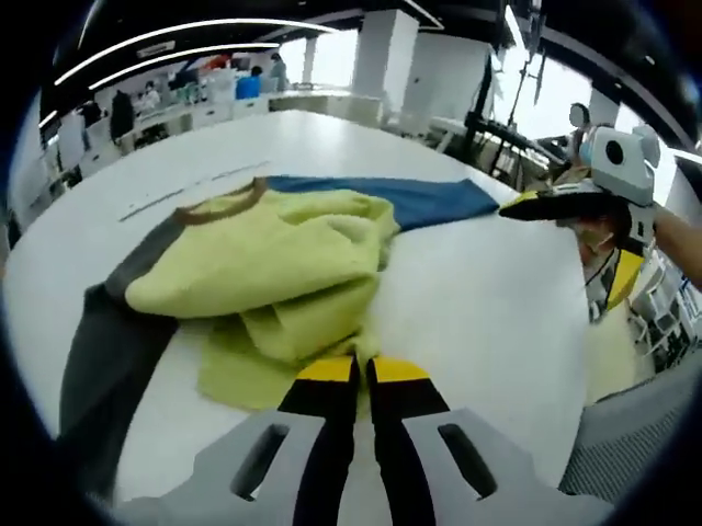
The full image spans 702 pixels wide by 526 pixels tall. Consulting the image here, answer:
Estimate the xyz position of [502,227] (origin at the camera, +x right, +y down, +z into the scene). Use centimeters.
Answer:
(22.5, -5.1, 31.7)

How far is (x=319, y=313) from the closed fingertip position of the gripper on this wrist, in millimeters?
29

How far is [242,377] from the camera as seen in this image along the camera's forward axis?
0.119m

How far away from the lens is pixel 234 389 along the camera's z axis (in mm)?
112

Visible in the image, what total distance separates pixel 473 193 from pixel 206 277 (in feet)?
1.321

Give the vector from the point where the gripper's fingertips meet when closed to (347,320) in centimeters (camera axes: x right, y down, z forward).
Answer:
(-0.5, -1.7, 0.2)

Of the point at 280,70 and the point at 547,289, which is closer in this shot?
the point at 547,289

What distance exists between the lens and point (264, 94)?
6.608ft

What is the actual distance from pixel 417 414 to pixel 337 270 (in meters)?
0.084

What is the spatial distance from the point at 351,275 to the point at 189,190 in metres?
0.321

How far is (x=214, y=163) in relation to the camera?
35.0cm

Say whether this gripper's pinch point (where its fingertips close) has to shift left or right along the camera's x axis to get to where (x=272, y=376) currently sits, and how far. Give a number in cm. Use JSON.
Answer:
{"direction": "left", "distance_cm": 5.2}

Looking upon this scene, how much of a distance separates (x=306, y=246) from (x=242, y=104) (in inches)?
91.52

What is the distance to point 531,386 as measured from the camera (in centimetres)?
13.5

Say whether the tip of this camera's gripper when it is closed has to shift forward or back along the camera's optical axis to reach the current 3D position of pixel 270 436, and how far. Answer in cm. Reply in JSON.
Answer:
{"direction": "back", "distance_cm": 7.3}

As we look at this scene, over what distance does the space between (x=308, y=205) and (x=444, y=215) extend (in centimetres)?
18.3

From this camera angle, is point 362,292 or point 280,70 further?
point 280,70

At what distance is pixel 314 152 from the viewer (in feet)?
1.389

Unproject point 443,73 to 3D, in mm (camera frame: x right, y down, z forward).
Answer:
(1479, -3307, 2956)

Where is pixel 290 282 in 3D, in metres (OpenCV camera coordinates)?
(-0.037, 0.012, 0.119)

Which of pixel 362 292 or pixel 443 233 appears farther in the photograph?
pixel 443 233

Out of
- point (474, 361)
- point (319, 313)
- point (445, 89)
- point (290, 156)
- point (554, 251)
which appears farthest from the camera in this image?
point (445, 89)

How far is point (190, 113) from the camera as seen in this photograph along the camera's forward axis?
1.308 metres

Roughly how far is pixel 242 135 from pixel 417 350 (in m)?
0.641

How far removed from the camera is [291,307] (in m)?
0.122

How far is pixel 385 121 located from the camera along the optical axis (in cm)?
293.3

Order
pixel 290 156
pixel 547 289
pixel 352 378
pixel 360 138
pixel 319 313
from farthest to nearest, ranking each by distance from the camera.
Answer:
pixel 360 138, pixel 290 156, pixel 547 289, pixel 319 313, pixel 352 378
